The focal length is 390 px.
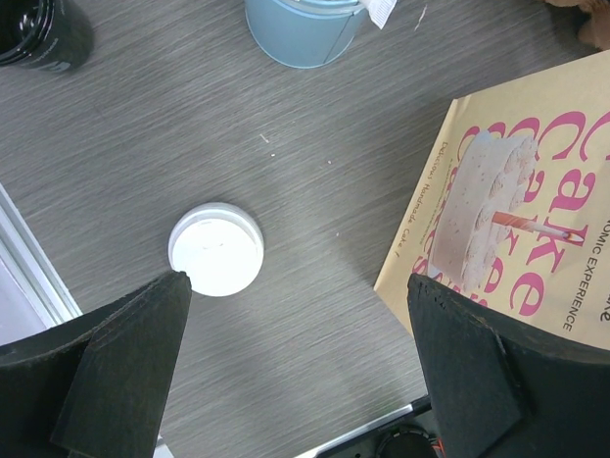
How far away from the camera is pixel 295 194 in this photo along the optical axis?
383mm

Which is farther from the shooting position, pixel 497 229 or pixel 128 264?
pixel 128 264

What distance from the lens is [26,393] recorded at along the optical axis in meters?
0.06

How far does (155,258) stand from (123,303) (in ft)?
0.96

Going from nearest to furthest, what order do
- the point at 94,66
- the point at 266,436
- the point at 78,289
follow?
the point at 94,66, the point at 78,289, the point at 266,436

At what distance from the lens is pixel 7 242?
0.38 meters

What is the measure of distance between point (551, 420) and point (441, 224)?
26.7 centimetres

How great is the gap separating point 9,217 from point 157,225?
0.14 m

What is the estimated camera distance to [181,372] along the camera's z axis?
0.41 m

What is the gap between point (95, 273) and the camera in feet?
1.25

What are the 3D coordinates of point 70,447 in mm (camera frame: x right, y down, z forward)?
(-45, 42, 74)

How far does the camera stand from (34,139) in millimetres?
355

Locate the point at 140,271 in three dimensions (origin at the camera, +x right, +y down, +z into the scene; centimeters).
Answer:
(-16.5, 4.2, 38.5)

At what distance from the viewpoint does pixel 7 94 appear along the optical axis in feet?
1.14

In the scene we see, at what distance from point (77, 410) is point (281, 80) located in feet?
1.11

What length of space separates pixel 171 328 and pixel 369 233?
0.957 ft

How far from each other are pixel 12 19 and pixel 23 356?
14.58 inches

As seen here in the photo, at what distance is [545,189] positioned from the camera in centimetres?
21.0

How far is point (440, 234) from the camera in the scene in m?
0.31

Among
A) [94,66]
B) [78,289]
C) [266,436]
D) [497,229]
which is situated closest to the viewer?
[497,229]

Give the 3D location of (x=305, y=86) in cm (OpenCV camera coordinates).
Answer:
(0.0, -13.5, 36.6)

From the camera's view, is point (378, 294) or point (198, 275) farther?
point (378, 294)
